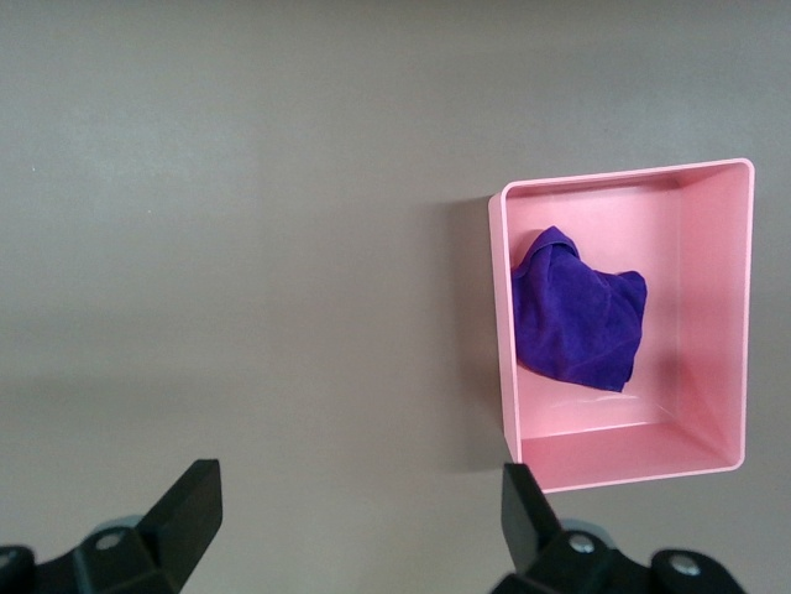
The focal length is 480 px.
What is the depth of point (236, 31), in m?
0.506
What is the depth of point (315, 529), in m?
0.614
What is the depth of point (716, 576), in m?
0.093
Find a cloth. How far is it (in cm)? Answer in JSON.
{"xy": [575, 326], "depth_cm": 53.8}
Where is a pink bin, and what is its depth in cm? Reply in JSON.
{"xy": [719, 311], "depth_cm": 51.7}
